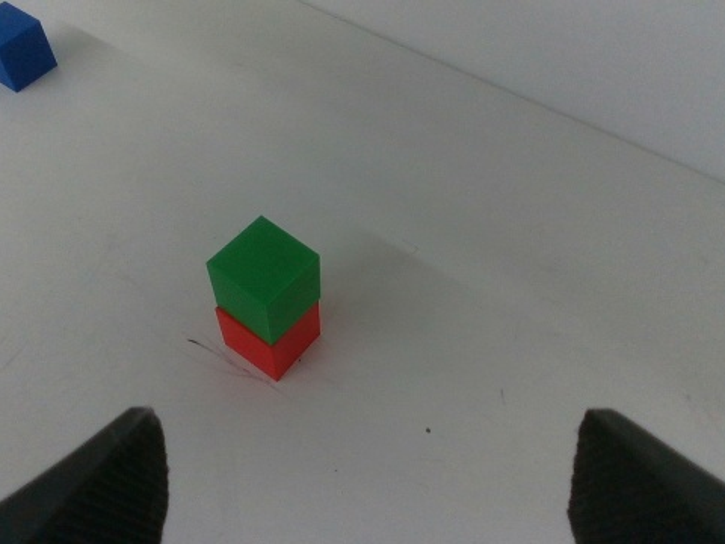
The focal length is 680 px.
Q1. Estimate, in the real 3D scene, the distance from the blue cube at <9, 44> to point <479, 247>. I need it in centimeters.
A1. 43.7 centimeters

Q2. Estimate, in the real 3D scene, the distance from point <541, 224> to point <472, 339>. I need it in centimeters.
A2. 13.0 centimeters

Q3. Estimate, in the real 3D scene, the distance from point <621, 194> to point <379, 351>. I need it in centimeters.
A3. 26.4 centimeters

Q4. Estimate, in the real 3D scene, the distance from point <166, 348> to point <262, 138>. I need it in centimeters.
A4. 21.1 centimeters

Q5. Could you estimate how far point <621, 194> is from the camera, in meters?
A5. 0.603 meters

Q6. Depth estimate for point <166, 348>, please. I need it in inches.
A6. 19.6 inches

